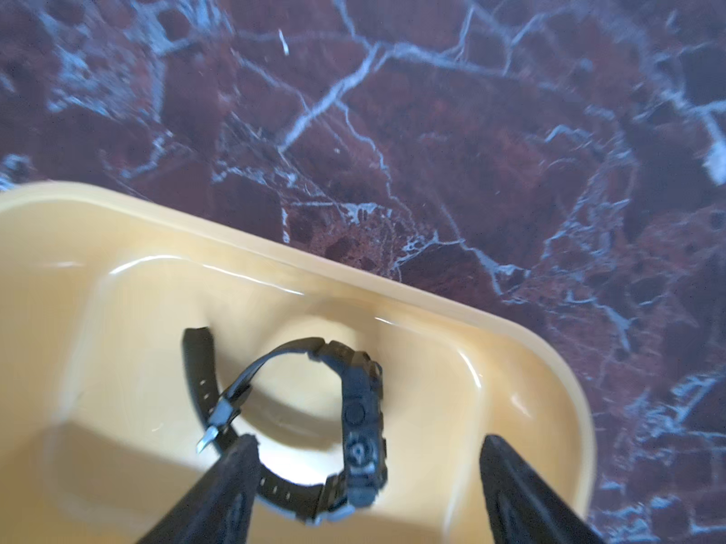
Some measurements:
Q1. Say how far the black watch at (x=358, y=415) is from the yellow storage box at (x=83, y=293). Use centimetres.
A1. About 14.7 cm

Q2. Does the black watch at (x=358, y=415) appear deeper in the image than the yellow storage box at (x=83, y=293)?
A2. No

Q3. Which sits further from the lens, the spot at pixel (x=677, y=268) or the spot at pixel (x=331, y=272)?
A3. The spot at pixel (x=677, y=268)

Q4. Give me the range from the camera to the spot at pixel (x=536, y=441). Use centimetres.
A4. About 13.6 cm

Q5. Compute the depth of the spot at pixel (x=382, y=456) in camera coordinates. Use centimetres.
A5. About 12.5 cm

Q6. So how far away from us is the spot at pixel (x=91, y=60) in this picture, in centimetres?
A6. About 16.7 cm

